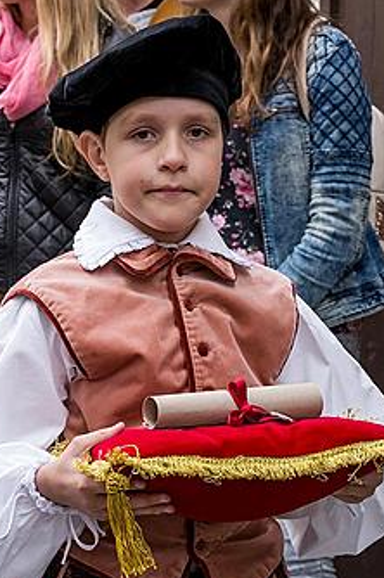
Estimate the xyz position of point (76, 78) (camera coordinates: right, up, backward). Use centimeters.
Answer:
(-17, 31, -404)

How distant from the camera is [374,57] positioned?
748 centimetres

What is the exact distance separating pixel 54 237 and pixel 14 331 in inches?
79.3

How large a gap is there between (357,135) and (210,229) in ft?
5.23

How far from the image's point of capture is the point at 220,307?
4.11m

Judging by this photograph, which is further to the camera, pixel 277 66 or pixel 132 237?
pixel 277 66

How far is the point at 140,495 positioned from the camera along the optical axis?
12.3ft

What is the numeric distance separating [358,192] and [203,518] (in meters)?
1.96

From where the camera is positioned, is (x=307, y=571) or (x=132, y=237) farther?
(x=307, y=571)

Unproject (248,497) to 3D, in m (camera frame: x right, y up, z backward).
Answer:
(0.08, -0.29, -3.80)

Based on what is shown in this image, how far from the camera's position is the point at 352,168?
5.73 metres

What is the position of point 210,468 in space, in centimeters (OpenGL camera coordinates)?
(2, -24, -367)

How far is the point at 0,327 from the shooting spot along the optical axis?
13.3ft

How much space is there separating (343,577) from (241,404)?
3.97 m

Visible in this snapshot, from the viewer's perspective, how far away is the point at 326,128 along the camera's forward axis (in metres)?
5.73

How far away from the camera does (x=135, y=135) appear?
4.03 metres

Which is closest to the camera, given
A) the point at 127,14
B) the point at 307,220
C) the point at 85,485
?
the point at 85,485

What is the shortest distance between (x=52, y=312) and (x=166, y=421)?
0.32 m

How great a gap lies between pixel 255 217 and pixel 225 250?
1.61 metres

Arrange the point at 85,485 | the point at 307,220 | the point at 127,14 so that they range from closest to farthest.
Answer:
the point at 85,485
the point at 307,220
the point at 127,14

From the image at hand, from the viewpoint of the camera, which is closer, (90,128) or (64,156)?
(90,128)

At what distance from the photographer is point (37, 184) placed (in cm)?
602

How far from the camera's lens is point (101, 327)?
3.96 meters
